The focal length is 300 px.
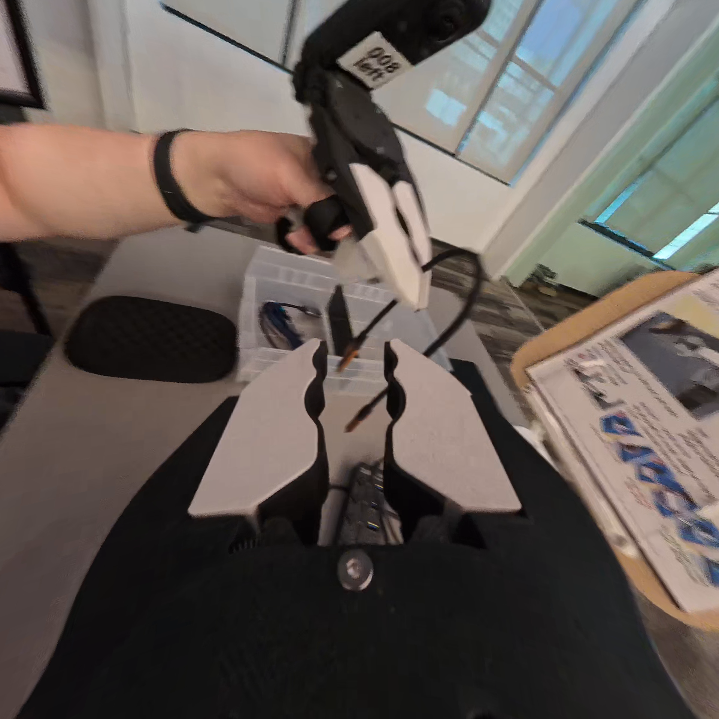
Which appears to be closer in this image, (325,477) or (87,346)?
(325,477)

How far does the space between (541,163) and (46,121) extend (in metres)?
3.75

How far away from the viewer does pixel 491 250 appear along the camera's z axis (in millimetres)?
3384

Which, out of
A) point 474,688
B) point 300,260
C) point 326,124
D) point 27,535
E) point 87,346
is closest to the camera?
point 474,688

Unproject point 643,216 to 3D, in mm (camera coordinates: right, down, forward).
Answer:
(3428, -1727, 3646)

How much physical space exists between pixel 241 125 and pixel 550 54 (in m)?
2.40

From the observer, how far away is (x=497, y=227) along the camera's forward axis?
3.28 m

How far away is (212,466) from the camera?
7.2cm

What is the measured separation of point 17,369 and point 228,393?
29.3 cm

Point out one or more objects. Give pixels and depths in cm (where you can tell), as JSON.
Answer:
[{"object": "clear bin", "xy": [272, 280]}, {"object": "black USB hub", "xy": [366, 501], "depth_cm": 35.3}, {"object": "blue cable", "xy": [276, 322]}]

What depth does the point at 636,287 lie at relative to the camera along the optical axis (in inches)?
15.60

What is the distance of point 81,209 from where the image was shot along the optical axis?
0.26m

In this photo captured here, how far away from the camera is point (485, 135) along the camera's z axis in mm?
2630

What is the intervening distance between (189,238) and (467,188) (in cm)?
304.2

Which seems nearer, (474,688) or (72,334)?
(474,688)

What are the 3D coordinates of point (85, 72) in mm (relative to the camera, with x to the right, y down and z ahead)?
(-1571, -1646, 1730)

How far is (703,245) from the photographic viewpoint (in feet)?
13.65

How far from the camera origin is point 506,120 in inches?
101.29
